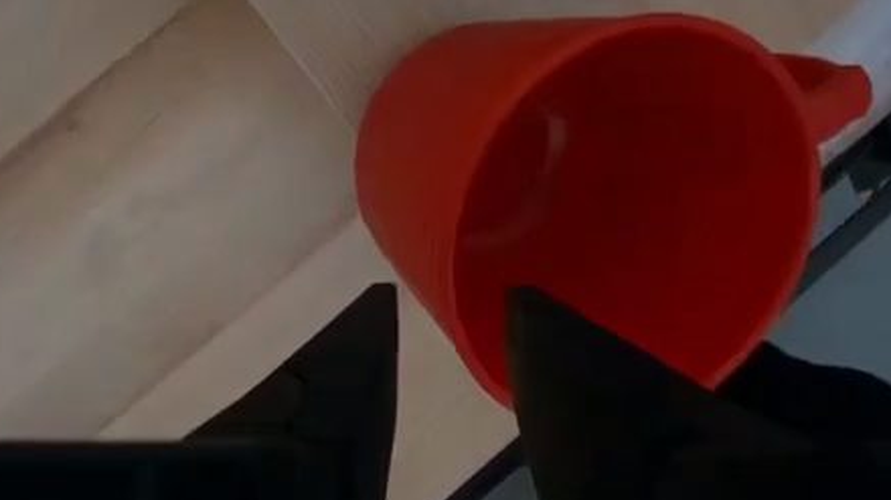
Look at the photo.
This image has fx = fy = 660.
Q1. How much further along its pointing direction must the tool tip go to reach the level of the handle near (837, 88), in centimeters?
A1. 5.5 cm

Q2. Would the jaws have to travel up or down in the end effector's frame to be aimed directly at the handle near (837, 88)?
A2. up

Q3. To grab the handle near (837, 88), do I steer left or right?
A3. right

